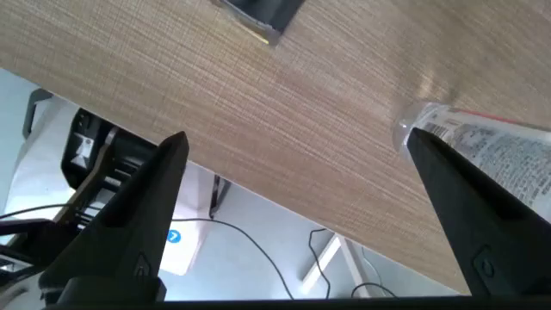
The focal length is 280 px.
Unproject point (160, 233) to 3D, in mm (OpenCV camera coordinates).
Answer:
(-38, 27, 91)

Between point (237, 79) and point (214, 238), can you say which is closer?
point (237, 79)

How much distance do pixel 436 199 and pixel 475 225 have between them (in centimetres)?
2.3

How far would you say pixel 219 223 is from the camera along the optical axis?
3.580 ft

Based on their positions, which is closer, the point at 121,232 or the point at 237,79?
the point at 121,232

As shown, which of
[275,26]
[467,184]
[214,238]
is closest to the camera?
[467,184]

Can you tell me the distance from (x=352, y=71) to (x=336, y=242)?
3.353ft

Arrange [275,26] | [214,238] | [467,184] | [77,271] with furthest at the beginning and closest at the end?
[214,238] → [275,26] → [467,184] → [77,271]

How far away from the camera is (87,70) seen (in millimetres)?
226

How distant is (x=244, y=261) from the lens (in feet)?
3.738

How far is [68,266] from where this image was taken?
0.209ft

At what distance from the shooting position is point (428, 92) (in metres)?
0.243

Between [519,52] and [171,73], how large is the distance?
0.946 ft

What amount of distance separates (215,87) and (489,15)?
22.8 centimetres

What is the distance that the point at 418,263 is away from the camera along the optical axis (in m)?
0.297

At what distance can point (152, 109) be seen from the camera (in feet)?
0.776

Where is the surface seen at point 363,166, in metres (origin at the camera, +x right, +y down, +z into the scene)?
(0.081, 0.014, 0.260)

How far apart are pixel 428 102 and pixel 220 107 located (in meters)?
0.177

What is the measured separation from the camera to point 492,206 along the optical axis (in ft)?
0.259

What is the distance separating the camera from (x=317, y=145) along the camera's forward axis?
252 millimetres

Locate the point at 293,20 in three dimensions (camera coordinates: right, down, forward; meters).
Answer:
(0.014, -0.104, 0.223)

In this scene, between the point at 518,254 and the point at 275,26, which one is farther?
the point at 275,26

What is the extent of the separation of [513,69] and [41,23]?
0.383m
